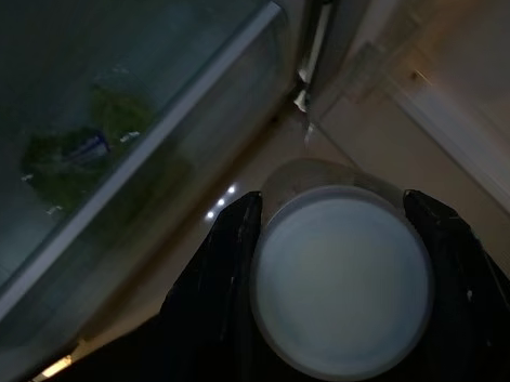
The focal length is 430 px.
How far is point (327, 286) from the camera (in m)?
0.086
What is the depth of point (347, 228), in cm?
8.8
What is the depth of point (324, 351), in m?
0.082
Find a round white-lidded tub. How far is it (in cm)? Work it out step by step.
Position in the image: (341, 297)
Endpoints: (252, 261), (434, 283)
Size in pixels = √((434 − 252)² + (283 − 261)²) = 183 px
Actual size ≈ 3.6 cm
Distance = focal length × actual size / size in pixels = 430 × 3.6 / 183 = 8.5 cm
